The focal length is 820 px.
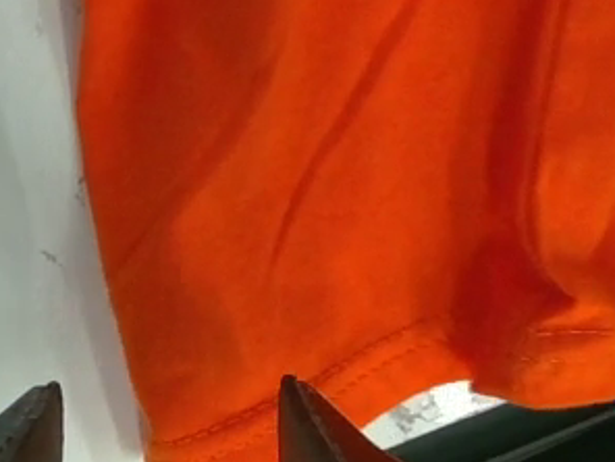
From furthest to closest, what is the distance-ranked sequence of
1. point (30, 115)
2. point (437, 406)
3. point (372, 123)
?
point (437, 406) > point (372, 123) > point (30, 115)

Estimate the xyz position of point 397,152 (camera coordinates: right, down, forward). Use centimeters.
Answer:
(1.8, -1.6, 17.6)

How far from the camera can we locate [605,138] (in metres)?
0.175

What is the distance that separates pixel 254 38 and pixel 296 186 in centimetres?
3.3

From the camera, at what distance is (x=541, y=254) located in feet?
0.581

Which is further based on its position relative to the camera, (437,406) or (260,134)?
(437,406)

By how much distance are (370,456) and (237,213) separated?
0.066 metres

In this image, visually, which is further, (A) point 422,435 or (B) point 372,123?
(A) point 422,435

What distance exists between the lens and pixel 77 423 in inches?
6.71

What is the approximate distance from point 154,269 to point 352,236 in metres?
0.044

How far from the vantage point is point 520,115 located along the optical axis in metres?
0.177

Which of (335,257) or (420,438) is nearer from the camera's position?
(335,257)

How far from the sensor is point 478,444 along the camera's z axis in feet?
0.773

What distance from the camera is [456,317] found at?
193 millimetres

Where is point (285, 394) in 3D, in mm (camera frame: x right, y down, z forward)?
(-4, 28, 142)

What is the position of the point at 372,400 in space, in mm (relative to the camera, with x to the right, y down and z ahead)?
(15, 39, 188)

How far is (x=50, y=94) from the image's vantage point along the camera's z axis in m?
0.145

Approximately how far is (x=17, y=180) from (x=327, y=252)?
66 mm

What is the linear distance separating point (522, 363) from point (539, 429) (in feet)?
0.248

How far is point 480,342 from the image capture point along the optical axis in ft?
0.617

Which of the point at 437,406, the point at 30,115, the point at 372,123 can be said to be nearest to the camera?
the point at 30,115

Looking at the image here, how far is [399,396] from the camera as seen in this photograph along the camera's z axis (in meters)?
0.192
